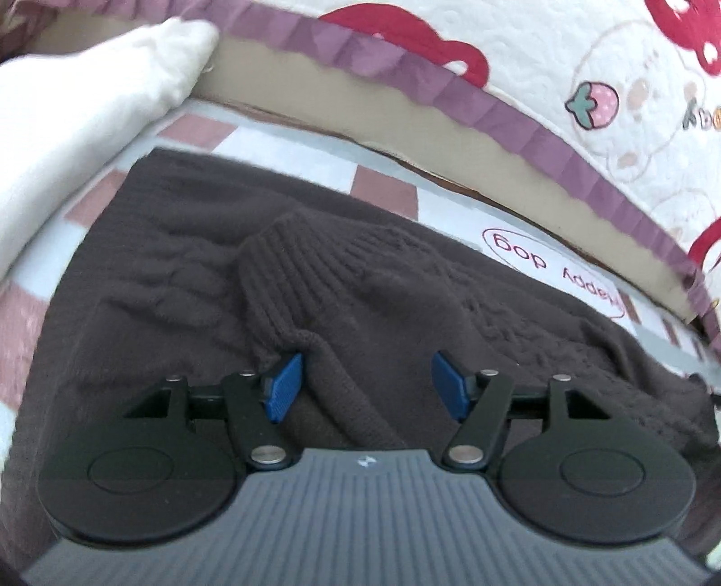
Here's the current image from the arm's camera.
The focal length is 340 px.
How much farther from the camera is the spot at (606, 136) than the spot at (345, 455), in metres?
Approximately 0.248 m.
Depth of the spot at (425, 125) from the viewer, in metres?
The depth is 0.349 m.
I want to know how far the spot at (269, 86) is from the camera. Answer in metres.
0.330 m from the camera.
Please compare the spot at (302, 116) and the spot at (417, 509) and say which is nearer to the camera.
That's the spot at (417, 509).
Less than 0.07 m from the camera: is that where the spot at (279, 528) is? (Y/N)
Y
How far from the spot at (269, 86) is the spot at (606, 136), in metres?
~0.419 m
